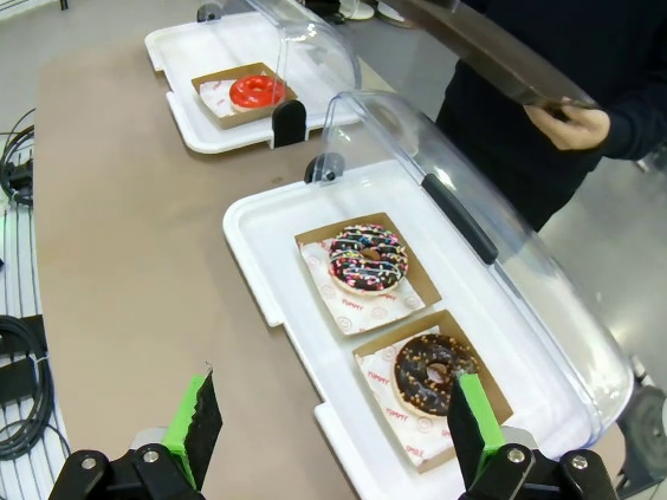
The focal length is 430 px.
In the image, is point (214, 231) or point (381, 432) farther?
point (214, 231)

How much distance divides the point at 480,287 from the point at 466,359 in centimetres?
12.5

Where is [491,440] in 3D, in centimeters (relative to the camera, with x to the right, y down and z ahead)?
(4.1, 4.8, 9.7)

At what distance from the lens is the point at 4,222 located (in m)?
0.658

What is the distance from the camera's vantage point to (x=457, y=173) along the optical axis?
38.9cm

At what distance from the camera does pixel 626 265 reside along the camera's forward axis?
1919 millimetres

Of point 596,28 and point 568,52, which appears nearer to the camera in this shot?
point 596,28

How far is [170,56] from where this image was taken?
768mm

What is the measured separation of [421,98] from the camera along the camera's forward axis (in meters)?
2.451

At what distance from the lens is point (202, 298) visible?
47.9 cm

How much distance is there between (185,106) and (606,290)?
6.545ft

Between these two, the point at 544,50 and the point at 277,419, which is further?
the point at 544,50

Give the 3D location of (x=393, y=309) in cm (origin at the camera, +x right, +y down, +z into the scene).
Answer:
(7.0, 6.9, 49.3)

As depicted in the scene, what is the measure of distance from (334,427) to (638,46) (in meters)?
0.637

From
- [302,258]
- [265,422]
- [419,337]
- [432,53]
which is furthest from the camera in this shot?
[432,53]

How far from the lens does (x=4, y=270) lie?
0.605 meters

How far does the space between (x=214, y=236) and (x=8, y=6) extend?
13.138ft

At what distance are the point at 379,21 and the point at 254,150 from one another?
2.984 metres

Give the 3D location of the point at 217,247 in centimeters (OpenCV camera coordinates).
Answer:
(-14.6, -0.4, 52.3)

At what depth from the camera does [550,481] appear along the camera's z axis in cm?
8.4

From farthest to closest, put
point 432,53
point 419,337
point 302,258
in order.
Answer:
point 432,53 > point 302,258 > point 419,337

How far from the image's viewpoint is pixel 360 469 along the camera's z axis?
369 mm

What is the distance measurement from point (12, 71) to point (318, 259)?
9.569ft
